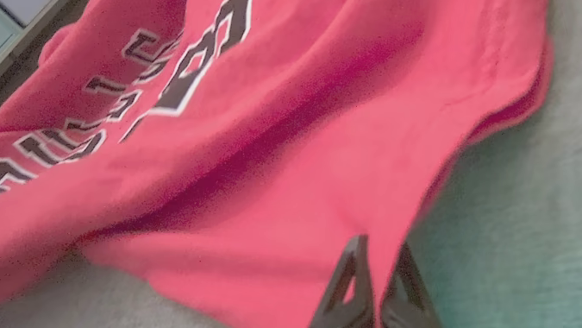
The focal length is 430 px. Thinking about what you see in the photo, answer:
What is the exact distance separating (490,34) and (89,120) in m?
0.234

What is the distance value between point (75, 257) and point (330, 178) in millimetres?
139

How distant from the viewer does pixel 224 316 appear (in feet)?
0.431

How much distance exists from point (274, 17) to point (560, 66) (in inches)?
4.42

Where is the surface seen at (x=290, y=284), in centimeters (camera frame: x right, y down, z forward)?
(0.0, 3.4, 12.0)

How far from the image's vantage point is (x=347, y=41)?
0.495 ft

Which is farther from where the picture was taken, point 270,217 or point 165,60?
point 165,60

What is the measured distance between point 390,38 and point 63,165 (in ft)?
0.484

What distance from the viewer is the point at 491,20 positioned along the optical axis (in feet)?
0.424

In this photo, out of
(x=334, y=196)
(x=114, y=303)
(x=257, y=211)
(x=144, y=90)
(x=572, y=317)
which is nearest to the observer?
(x=572, y=317)

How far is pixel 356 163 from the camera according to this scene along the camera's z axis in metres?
0.123

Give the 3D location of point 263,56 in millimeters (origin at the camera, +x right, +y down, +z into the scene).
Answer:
(-10, -41, 175)

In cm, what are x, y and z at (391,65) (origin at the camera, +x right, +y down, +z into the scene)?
(3.6, -3.5, 15.1)

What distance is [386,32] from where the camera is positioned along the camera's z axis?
0.495 feet

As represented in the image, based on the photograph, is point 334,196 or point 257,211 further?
point 257,211

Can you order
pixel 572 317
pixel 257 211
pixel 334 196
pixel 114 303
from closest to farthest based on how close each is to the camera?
pixel 572 317
pixel 334 196
pixel 257 211
pixel 114 303

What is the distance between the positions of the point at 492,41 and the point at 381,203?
0.065 metres

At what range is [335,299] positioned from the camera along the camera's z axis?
84 millimetres

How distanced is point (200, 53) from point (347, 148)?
117mm

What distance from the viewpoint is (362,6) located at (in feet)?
0.493

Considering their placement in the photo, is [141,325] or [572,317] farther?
[141,325]

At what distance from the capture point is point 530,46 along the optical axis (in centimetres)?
12.1

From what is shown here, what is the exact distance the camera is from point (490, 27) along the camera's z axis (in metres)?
0.128
